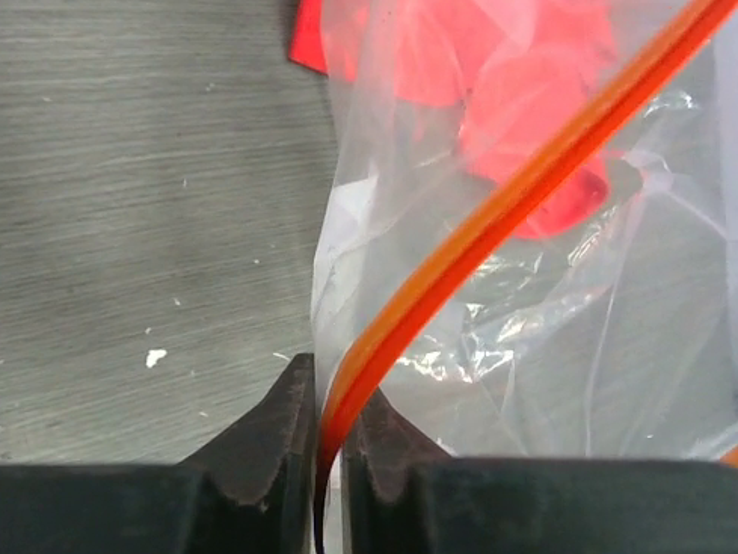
(1) Which is nearer in depth, pixel <196, 358> or the bag near <560, 361>? Reply in plain English.
Solution: In the comparison between pixel <196, 358> and the bag near <560, 361>, the closer to the camera is pixel <196, 358>.
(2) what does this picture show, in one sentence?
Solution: A close-up from a gripper with its dark fingers at the orange-edged rim of a clear plastic bag, with red rounded pieces visible through it, over a grey streaky surface.
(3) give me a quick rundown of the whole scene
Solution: Two dark gripper fingers at the bottom are at the edge of a clear plastic bag with an orange strip running along it. Some flat red pieces with rounded ends show through the plastic. The surface underneath is grey with a streaky grain and a few white specks.
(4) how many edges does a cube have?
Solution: 12
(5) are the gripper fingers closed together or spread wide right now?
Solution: closed together, or nearly so
